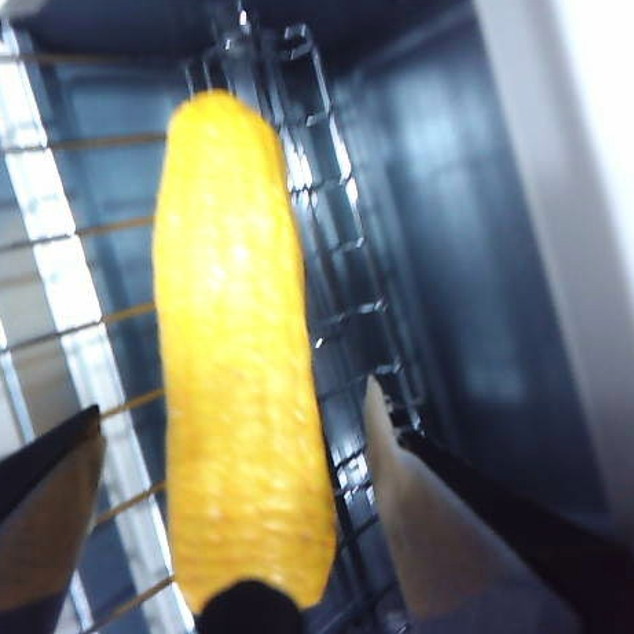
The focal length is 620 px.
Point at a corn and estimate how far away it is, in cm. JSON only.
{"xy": [237, 388], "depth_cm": 13.2}
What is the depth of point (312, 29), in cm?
25.6
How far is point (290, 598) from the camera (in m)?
0.124
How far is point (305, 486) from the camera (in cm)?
12.8
